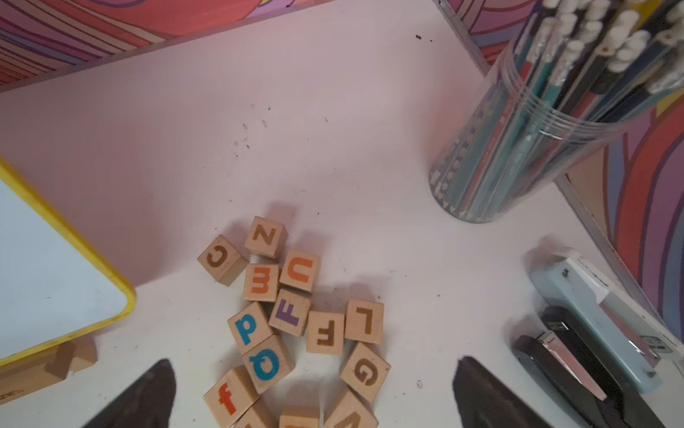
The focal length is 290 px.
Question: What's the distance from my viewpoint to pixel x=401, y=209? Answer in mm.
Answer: 314

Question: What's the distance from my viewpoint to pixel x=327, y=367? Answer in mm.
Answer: 258

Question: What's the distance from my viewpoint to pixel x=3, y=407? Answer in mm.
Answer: 235

